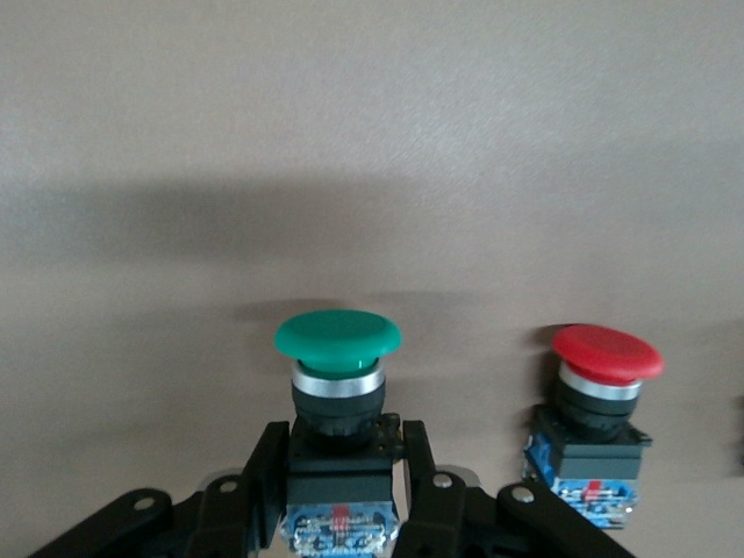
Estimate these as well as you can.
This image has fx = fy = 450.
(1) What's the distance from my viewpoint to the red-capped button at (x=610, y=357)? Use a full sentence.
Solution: The red-capped button at (x=610, y=357) has a depth from the camera of 6.3 inches.
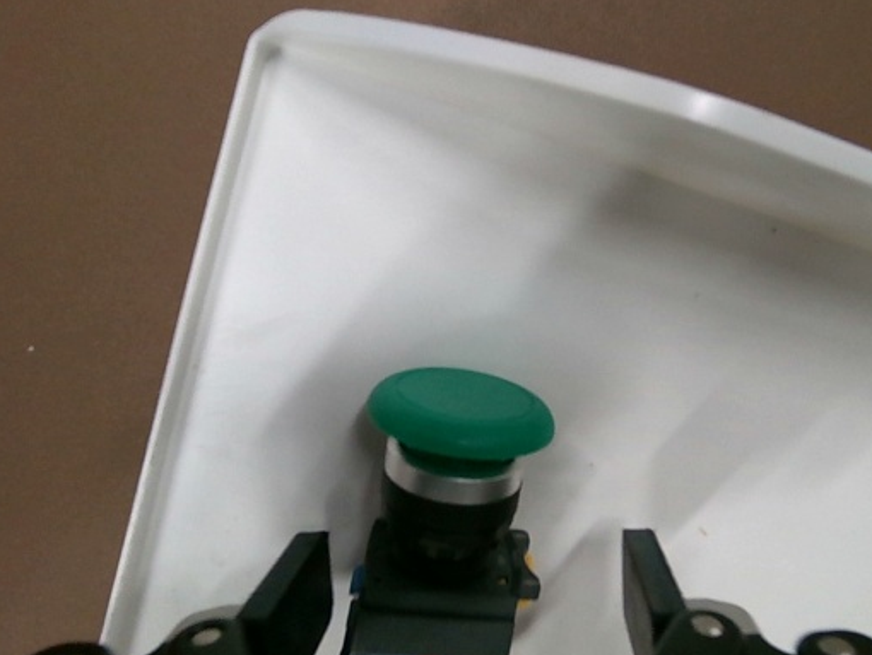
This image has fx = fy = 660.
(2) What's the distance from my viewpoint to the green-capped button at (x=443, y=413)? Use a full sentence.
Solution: The green-capped button at (x=443, y=413) has a depth from the camera of 5.7 inches.
